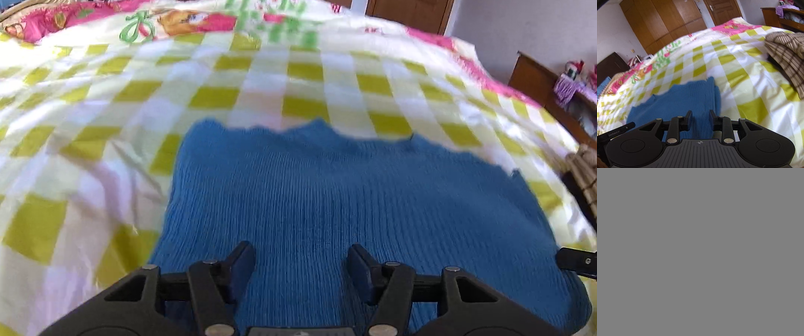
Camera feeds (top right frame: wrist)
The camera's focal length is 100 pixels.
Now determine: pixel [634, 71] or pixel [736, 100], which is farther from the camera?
Pixel [634, 71].

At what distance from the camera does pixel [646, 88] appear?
0.467 m.

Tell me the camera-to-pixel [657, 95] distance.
0.354 m.

